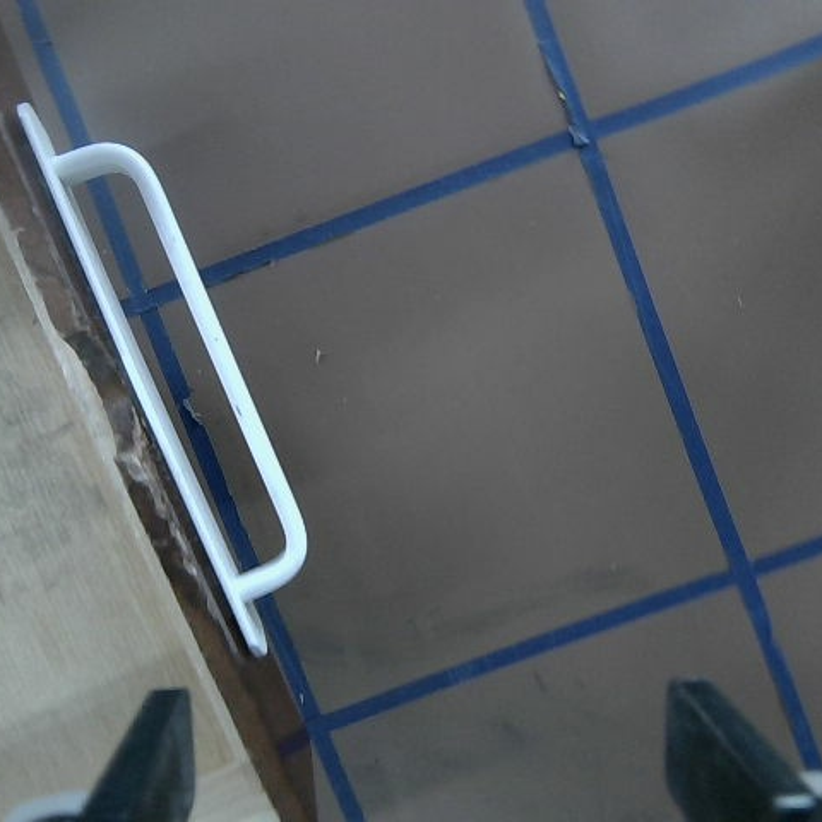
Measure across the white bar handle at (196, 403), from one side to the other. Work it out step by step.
True size ≈ 16.1 cm
Edges: (87, 146), (275, 588)
Size in the image = sqrt((275 - 87)^2 + (588 - 146)^2) = 480 px
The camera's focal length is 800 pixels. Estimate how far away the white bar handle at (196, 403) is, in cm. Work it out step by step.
Depth = focal length * true size / size in the image = 800 * 16.1 / 480 = 26.8 cm
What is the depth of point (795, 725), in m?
0.41
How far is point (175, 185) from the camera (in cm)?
40.1
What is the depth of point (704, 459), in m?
0.41
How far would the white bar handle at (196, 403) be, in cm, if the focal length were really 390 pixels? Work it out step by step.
Depth = focal length * true size / size in the image = 390 * 16.1 / 480 = 13.1 cm
